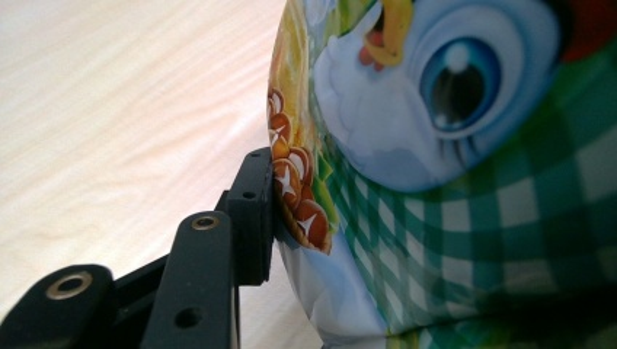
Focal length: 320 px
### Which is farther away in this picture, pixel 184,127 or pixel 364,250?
pixel 184,127

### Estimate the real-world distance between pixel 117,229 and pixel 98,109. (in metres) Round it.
0.09

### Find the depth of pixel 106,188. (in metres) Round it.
0.17

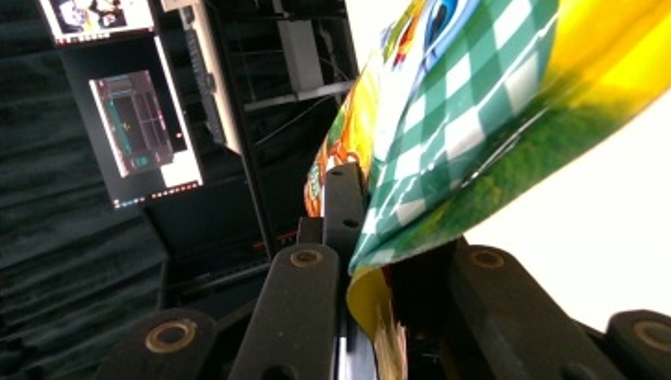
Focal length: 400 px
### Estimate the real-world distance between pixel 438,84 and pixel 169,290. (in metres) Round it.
1.74

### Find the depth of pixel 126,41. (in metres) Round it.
1.46

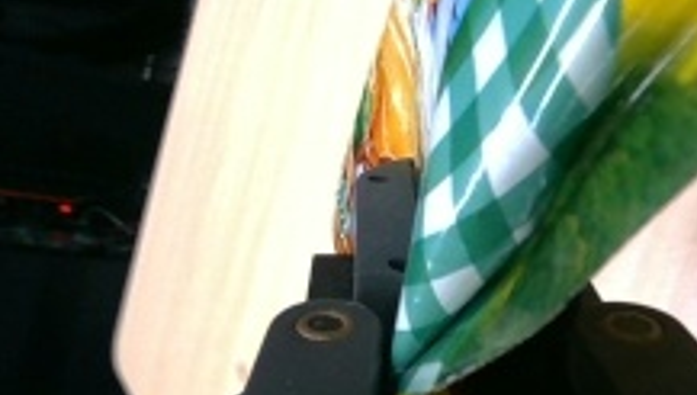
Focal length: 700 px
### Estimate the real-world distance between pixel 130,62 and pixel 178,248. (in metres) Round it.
1.57

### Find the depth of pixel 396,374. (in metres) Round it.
0.08

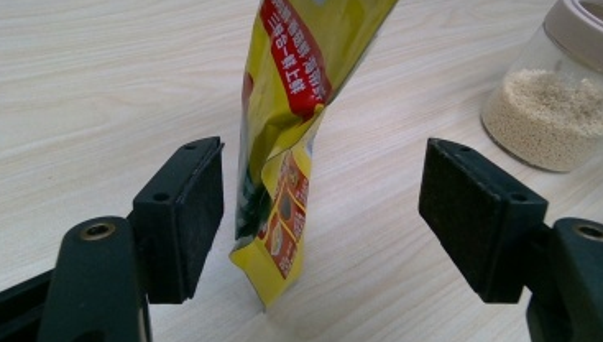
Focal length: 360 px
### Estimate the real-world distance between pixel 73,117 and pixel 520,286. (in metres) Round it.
0.23

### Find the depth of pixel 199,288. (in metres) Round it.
0.16

